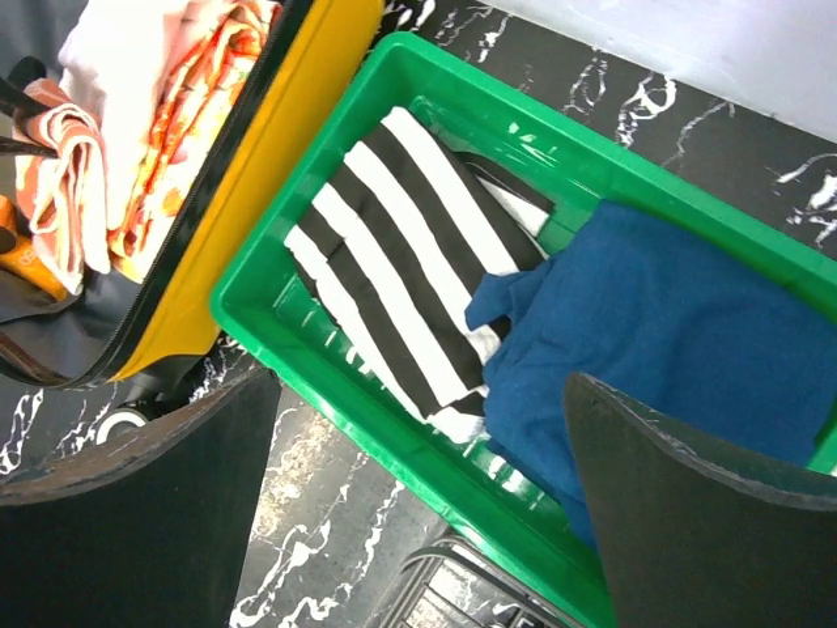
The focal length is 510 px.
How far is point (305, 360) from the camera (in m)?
0.377
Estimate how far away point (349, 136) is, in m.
0.375
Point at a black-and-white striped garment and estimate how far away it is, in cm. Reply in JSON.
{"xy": [392, 275], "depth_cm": 37.5}
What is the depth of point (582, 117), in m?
0.377
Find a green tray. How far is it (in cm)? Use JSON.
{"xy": [340, 380], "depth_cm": 38.5}
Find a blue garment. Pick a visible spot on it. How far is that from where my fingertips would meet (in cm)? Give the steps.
Where the fingertips would meet: pixel (417, 386), depth ≈ 14.9 cm
Blue garment: pixel (654, 340), depth ≈ 28.9 cm
Forward = object depth − fingertip depth = 28.9 − 14.9 = 14.0 cm
Right of the fingertips ≈ 13.3 cm
Down from the fingertips ≈ -0.7 cm
Distance = √(forward² + right² + down²) = √(14.0² + 13.3² + (-0.7)²) = 19.3 cm
